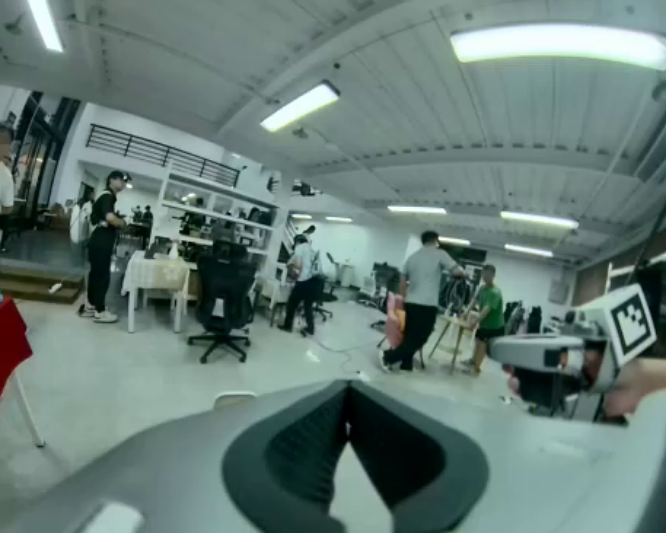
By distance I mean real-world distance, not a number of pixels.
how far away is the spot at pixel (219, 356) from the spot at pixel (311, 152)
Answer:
approx 3.46m
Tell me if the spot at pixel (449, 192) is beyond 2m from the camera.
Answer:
yes
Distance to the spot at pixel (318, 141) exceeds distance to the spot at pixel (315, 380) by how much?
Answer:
Just about 1.26m.
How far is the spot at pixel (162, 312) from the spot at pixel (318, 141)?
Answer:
Close to 3.35m.
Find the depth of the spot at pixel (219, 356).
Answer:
Somewhere near 1.96m.
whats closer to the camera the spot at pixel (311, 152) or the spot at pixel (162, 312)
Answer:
Going with the spot at pixel (162, 312).
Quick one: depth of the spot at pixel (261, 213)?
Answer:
It's about 3.65m away.
